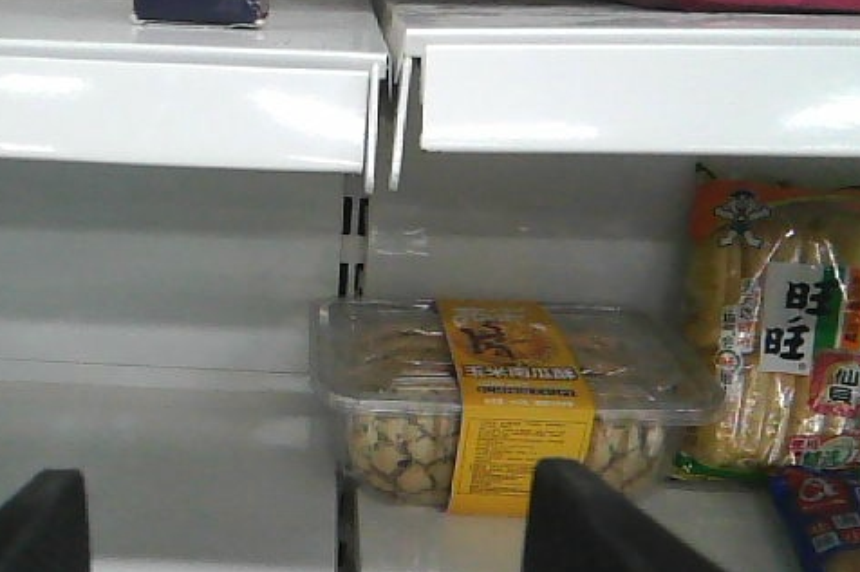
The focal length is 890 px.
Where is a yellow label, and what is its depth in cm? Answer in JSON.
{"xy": [528, 399], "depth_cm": 49.9}
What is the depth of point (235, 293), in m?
0.660
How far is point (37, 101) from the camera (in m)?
0.253
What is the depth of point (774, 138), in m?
0.238
